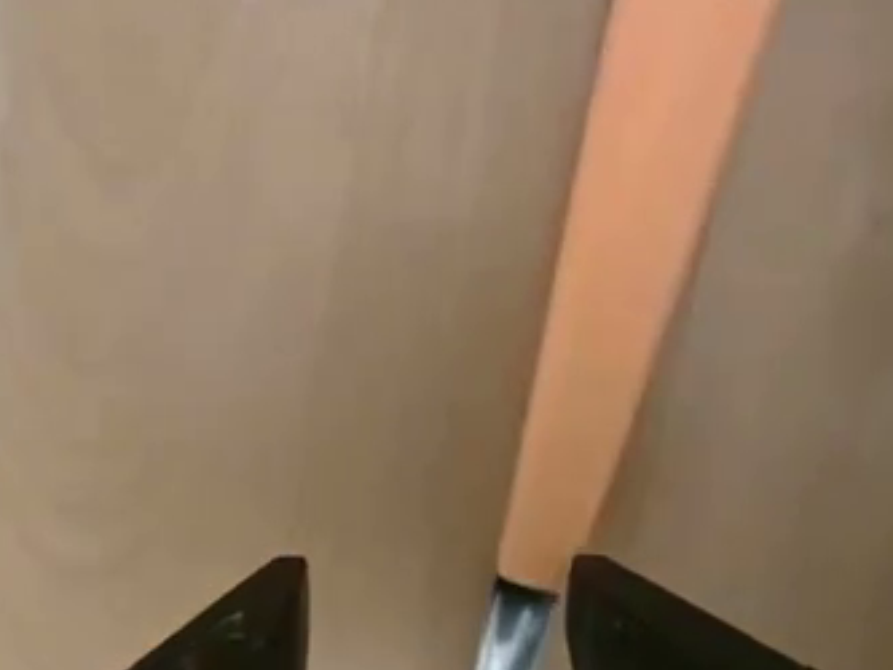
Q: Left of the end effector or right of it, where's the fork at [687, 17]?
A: right
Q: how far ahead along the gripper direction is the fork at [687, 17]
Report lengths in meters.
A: 0.020
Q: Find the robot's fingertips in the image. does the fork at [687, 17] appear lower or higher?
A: higher
